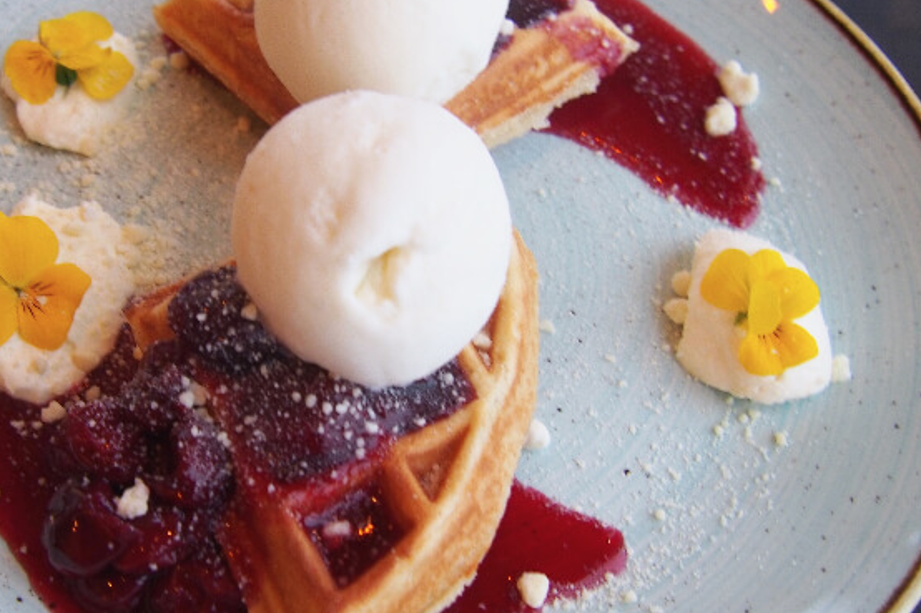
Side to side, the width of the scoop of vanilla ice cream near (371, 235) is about 51 millimeters.
